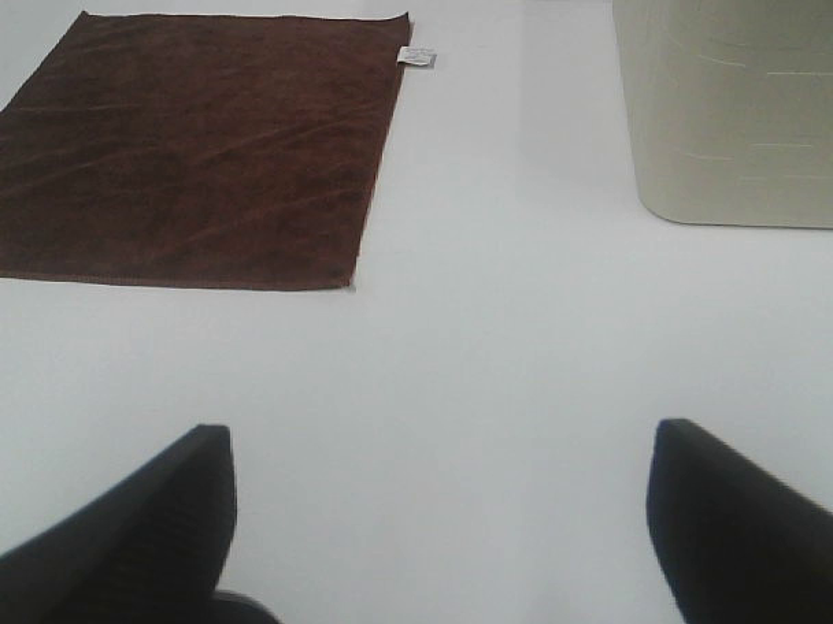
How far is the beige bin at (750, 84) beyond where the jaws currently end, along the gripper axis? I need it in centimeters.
28.6 centimeters
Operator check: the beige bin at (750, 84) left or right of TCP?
right
